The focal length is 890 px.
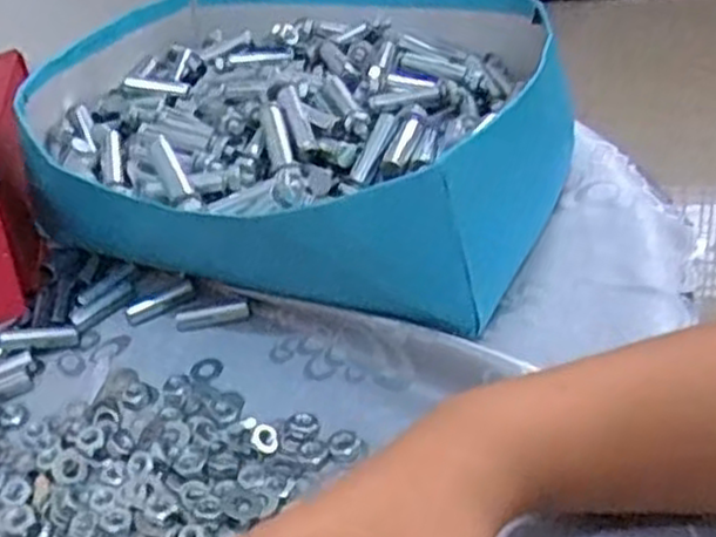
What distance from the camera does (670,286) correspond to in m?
0.449

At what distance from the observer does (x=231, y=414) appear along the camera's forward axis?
413 mm

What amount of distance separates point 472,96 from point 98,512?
0.296 metres

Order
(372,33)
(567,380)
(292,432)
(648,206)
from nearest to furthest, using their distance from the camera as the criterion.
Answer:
(567,380)
(292,432)
(648,206)
(372,33)

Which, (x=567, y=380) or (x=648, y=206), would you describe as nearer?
(x=567, y=380)

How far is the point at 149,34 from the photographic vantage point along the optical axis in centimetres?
59.2

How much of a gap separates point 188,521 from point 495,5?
14.21 inches

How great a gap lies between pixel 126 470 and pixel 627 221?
0.293 meters

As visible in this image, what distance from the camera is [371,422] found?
1.319 feet

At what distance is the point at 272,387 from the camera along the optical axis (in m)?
0.427

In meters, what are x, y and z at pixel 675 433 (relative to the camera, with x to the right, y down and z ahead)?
(0.110, 0.057, 0.314)

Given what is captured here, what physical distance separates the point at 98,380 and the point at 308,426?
12.3 cm

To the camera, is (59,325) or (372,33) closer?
(59,325)

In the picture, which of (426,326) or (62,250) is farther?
(62,250)

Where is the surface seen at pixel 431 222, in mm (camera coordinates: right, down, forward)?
(32, -20, 389)

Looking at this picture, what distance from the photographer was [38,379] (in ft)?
1.493

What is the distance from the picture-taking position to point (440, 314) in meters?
0.417

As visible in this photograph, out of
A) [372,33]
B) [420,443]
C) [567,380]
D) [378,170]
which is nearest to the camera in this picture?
[420,443]

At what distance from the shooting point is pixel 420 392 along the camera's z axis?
1.341ft

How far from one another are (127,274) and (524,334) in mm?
231

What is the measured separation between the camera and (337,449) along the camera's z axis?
388 millimetres

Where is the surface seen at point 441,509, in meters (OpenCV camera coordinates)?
(0.024, 0.070, 0.260)

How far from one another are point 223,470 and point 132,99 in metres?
0.273
